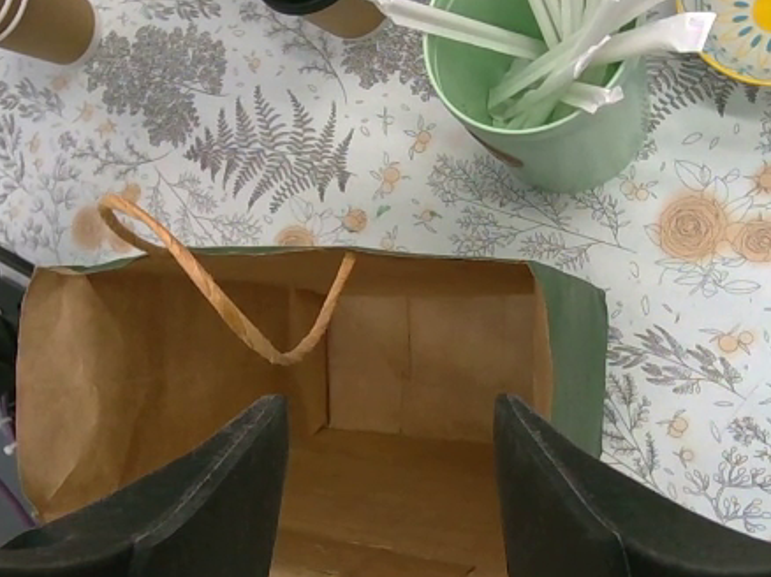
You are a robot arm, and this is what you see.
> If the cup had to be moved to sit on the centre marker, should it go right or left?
left
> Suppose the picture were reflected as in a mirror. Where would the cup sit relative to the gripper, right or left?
left
